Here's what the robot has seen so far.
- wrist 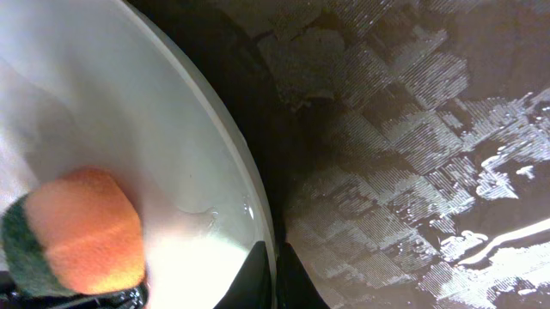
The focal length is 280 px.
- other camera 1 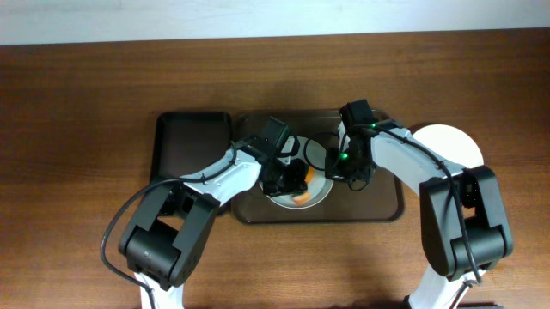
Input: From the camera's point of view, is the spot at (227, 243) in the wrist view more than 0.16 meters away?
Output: No.
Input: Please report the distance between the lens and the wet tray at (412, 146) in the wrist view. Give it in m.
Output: Roughly 0.077 meters.
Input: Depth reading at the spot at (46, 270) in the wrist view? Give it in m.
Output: Roughly 0.096 meters.
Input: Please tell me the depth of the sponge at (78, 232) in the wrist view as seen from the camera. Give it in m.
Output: Roughly 0.098 meters.
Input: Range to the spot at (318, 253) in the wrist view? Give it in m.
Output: Roughly 0.102 meters.
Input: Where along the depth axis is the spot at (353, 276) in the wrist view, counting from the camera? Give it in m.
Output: Roughly 0.101 meters.
